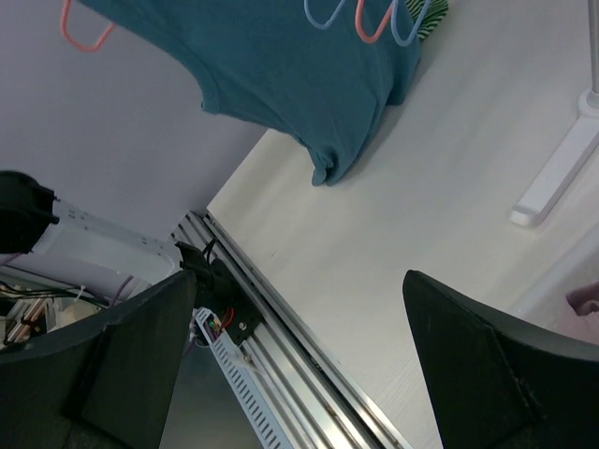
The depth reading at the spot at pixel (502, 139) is 52 centimetres.
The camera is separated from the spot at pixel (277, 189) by 76 centimetres.
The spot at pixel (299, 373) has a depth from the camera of 55 centimetres.
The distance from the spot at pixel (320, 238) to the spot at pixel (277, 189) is 18 centimetres.
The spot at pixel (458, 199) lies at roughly 52 centimetres from the camera.
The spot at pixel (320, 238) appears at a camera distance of 64 centimetres.
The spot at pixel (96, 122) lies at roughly 71 centimetres from the camera.
